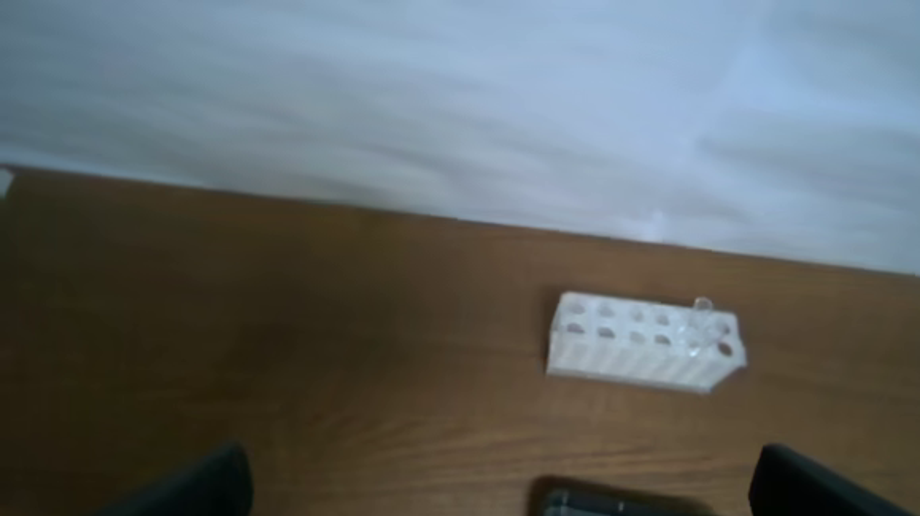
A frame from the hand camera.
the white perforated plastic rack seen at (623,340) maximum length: 0.187 m
